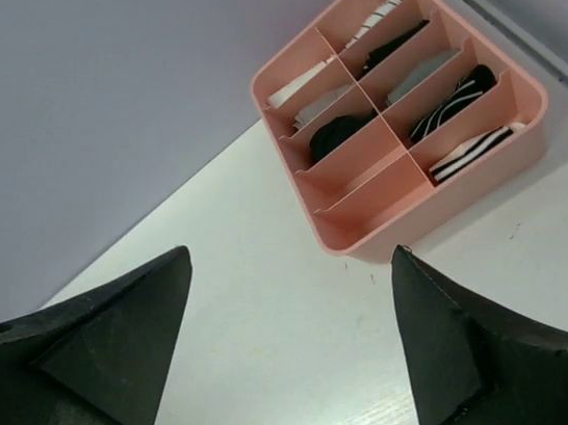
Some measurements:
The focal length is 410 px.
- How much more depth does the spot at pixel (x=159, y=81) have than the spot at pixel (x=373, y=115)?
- ~8.0 cm.
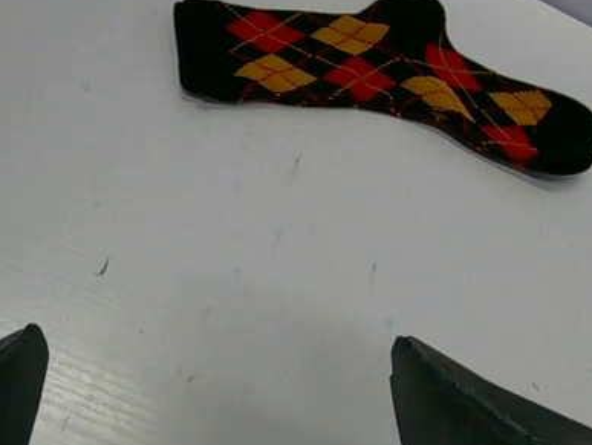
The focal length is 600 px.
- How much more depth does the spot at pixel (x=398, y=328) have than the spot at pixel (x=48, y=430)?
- ~8.7 cm.
